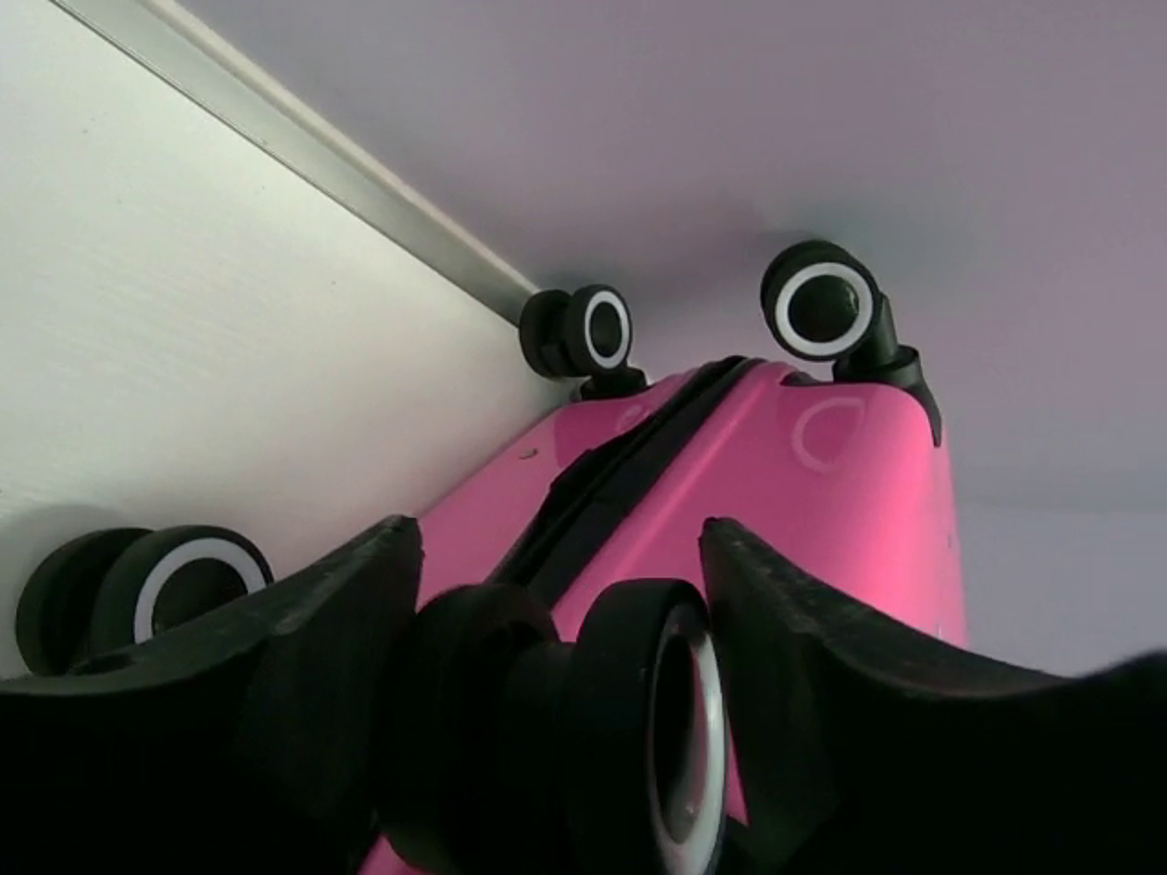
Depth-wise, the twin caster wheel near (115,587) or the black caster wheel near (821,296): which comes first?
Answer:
twin caster wheel
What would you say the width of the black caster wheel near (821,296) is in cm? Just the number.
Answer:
5.9
